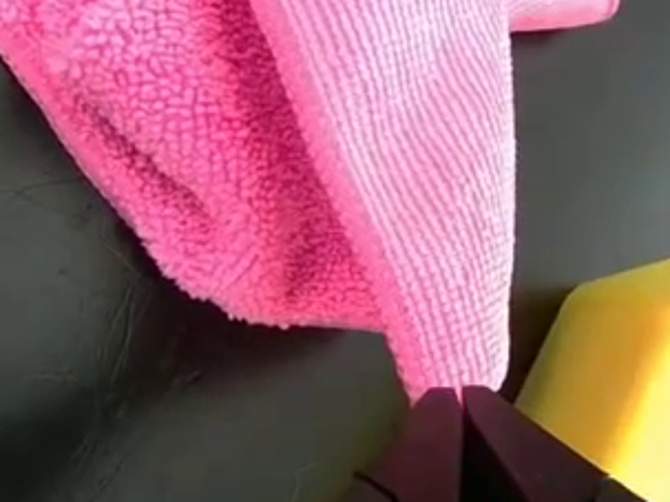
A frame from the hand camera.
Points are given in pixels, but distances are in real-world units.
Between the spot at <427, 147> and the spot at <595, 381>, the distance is 104 millimetres.
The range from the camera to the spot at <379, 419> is 182 millimetres.
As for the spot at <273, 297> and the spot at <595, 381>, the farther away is the spot at <595, 381>.
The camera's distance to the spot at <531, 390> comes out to 212 millimetres.
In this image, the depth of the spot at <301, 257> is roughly 147 millimetres.
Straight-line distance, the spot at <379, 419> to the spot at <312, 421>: 21 millimetres.
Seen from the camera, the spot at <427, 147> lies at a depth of 124 millimetres.
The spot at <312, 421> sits 170 millimetres from the camera.
